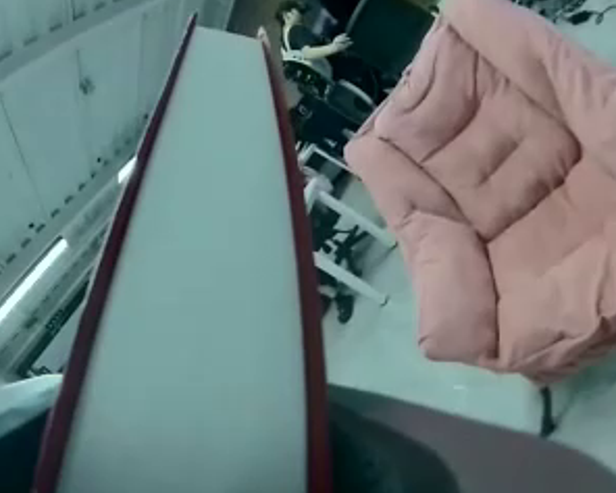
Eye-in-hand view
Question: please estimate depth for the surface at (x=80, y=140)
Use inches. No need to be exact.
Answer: 93 inches from the camera.

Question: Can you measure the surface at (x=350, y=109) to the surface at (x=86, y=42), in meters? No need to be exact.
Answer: Looks like 2.31 meters.

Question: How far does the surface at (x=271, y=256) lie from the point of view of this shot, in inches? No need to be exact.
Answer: Maybe 4 inches.

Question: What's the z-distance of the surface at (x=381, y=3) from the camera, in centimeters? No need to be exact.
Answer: Looks like 197 centimeters.

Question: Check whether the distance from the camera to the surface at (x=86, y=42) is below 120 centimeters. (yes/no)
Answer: no

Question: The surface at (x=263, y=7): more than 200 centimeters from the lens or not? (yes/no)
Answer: yes

